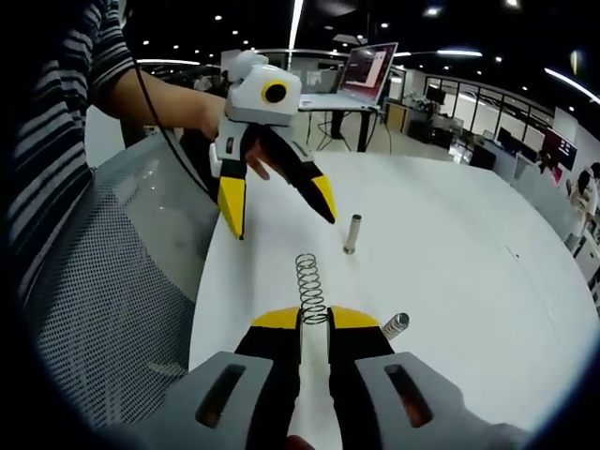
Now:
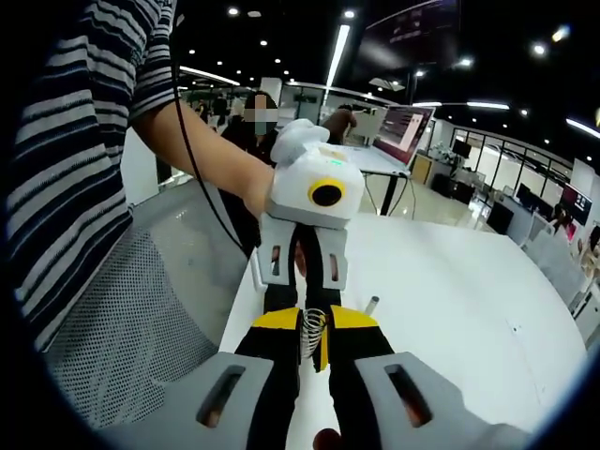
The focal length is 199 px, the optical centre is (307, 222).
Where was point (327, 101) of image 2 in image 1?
[292, 64]
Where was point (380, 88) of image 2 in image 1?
[345, 44]
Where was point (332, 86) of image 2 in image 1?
[295, 48]
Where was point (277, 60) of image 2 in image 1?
[235, 32]
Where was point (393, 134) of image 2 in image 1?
[358, 74]
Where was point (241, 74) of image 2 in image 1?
[200, 53]
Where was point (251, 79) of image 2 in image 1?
[211, 55]
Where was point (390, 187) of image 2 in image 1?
[363, 127]
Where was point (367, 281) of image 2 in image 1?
[348, 208]
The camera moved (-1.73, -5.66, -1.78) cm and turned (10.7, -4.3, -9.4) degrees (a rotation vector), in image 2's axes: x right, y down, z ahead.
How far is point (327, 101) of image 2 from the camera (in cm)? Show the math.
Match in image 1: (292, 64)
Lens distortion: too large to triangulate
Estimated depth ≈ 512.5 cm
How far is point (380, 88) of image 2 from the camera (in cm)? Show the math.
Match in image 1: (345, 44)
Lens distortion: too large to triangulate
Estimated depth ≈ 463.9 cm
